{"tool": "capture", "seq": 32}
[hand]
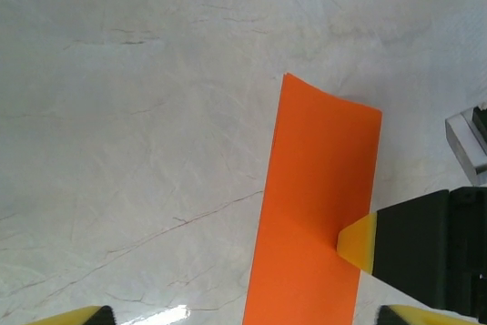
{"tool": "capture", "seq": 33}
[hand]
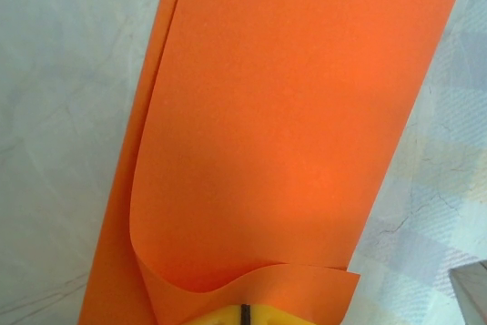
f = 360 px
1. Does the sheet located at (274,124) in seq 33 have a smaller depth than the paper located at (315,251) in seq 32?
Yes
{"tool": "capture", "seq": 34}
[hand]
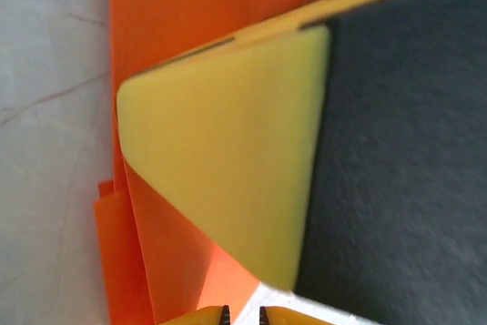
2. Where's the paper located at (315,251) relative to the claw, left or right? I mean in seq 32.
right
